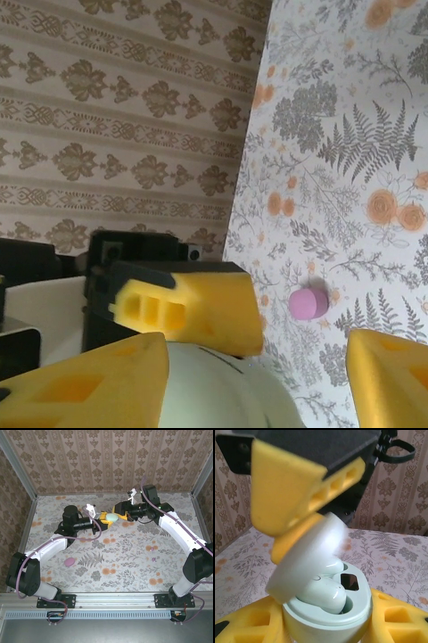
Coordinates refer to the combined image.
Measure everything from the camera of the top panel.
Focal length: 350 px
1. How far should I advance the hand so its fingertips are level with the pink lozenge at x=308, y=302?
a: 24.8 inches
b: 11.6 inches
b
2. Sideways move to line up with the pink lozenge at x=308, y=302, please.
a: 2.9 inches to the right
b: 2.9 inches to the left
a
